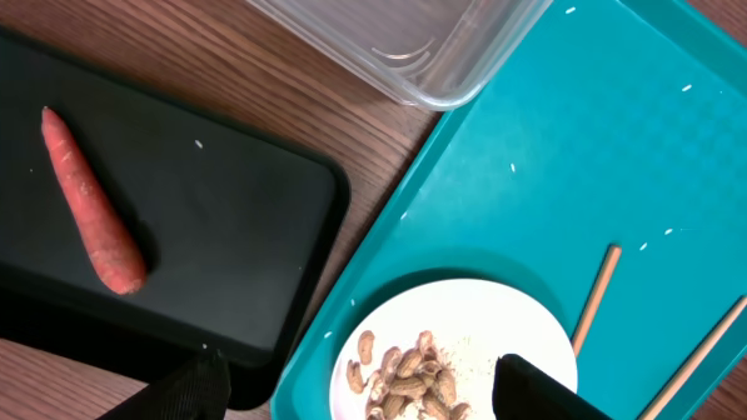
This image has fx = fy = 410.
Should the gripper go up or down in the onboard camera view so it's aimed squarely at the chopstick at (680, 379)?

Down.

Forward gap along the tool axis between gripper tips and the chopstick at (680, 379)? Round it.

About 17 cm.

Say whether the arm needs to shift left or right to align with the chopstick at (680, 379).

Right.

